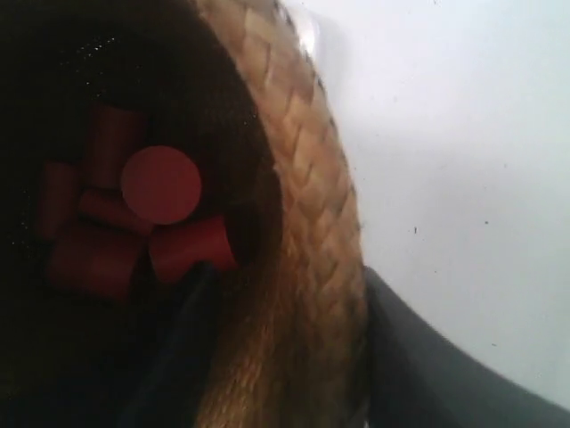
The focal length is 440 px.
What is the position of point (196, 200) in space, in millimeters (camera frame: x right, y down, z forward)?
(-54, 3, 271)

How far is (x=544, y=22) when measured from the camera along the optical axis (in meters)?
0.359

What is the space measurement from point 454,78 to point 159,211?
254 mm

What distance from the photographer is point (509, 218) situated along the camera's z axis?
359 millimetres

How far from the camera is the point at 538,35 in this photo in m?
0.359

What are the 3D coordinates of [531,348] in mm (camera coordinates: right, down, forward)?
(200, 123, 359)

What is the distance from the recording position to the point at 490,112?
35.8cm

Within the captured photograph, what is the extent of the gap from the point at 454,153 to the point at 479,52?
84 mm

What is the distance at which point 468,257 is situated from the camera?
14.08 inches

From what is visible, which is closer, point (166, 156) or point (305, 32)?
point (166, 156)

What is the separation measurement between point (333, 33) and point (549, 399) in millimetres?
344

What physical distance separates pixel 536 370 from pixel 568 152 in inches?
7.05

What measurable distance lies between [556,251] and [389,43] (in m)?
0.216

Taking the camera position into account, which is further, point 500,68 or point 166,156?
point 500,68

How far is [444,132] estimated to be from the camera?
0.357 metres

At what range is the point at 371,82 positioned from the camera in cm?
35.5

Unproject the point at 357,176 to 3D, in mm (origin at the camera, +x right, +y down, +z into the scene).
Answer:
(60, -15, 355)

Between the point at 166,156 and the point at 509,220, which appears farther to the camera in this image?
the point at 509,220

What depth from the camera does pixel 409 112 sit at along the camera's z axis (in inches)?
14.02

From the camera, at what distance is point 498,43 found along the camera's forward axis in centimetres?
35.8

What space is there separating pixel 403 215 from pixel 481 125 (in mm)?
97
